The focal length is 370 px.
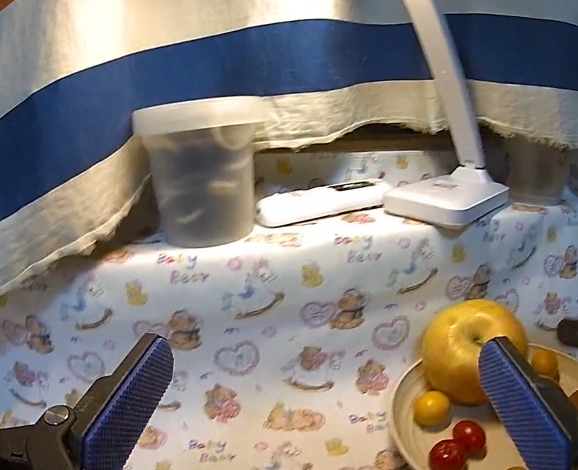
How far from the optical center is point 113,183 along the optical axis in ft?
0.79

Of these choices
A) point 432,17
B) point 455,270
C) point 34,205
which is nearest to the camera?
point 34,205

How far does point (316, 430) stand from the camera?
262mm

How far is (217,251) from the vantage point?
261 mm

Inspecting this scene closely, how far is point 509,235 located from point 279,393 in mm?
256

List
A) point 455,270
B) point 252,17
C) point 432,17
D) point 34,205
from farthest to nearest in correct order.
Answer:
1. point 455,270
2. point 252,17
3. point 432,17
4. point 34,205

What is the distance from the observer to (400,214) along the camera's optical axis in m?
0.31

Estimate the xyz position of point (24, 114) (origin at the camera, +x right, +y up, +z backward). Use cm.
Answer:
(-17.3, 7.6, -18.1)

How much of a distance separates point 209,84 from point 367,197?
180mm

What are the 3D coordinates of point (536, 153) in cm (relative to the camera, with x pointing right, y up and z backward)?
(26.3, 8.8, -31.8)

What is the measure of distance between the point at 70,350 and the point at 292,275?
19.7 centimetres

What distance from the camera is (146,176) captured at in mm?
284

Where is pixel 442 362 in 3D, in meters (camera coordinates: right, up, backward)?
(0.111, -0.095, -0.241)

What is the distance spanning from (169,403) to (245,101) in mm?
246

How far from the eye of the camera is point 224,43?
0.955 feet

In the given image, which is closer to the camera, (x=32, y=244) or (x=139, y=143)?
(x=32, y=244)

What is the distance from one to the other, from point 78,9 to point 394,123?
0.33m

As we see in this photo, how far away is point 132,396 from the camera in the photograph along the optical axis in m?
0.09

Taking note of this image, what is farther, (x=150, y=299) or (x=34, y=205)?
(x=150, y=299)

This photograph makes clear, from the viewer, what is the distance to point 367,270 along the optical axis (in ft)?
0.91

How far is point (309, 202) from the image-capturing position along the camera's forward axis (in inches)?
12.46

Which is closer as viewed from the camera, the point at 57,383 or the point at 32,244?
the point at 32,244

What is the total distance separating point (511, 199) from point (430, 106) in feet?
0.46
